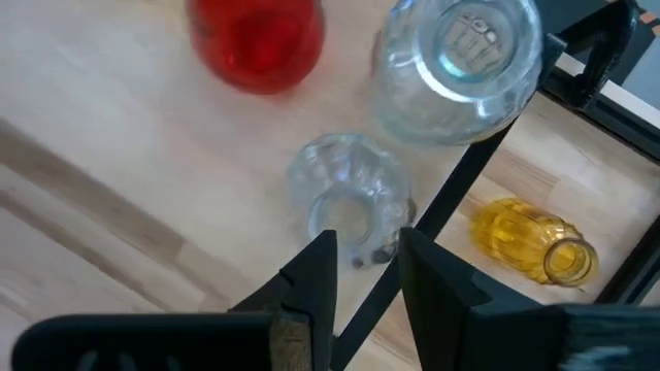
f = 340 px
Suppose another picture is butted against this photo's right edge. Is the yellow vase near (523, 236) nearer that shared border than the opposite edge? Yes
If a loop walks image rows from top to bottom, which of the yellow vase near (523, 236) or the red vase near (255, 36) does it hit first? The red vase
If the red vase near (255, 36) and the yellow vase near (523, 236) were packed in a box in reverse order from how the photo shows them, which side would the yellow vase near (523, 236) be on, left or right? Left
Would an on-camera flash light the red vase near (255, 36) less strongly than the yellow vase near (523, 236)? No
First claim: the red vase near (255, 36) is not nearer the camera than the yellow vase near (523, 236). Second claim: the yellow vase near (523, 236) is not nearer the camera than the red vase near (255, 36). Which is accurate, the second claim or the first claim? The second claim
